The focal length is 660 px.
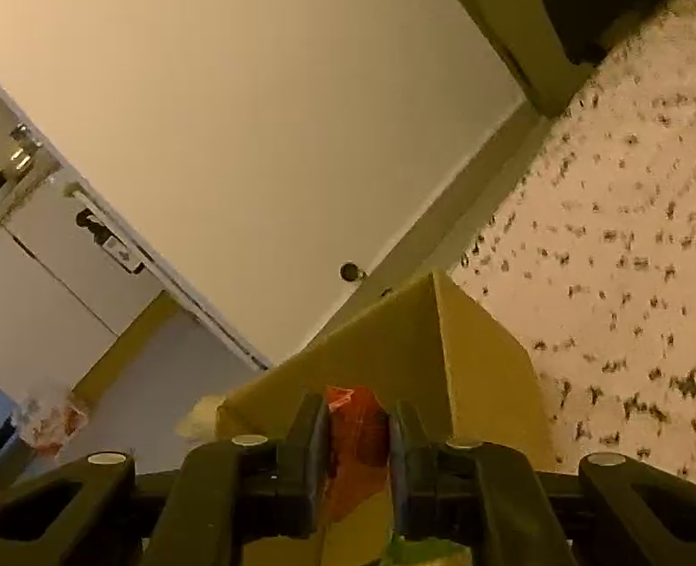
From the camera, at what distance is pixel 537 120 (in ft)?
5.140

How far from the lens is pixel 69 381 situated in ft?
7.739

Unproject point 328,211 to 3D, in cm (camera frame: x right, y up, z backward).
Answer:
(-4.1, 15.2, -140.2)

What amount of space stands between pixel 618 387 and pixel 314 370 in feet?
0.502

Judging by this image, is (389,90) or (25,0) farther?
(389,90)

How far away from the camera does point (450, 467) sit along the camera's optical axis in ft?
0.316

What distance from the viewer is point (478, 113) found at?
1515 mm

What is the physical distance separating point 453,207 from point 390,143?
0.696 feet

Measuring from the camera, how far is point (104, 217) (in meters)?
1.448

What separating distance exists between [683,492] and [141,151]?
1.260m

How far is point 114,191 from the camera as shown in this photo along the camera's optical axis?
121.3 cm

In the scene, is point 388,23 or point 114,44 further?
point 388,23

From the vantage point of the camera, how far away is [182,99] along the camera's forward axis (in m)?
1.236

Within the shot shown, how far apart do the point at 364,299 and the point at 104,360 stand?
1.373 m

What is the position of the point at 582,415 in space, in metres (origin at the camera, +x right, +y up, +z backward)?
(0.113, -0.065, -0.302)

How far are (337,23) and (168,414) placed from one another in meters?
1.140

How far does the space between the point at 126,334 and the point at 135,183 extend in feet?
4.344

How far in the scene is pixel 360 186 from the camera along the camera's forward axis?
1421 mm

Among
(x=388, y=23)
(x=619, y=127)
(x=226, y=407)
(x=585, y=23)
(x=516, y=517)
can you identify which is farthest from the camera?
(x=388, y=23)

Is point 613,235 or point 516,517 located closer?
point 516,517

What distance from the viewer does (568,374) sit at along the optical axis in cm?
32.5

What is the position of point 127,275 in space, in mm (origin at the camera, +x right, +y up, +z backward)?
(-828, 25, -2388)

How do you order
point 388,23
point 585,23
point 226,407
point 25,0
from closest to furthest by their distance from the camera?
1. point 226,407
2. point 585,23
3. point 25,0
4. point 388,23
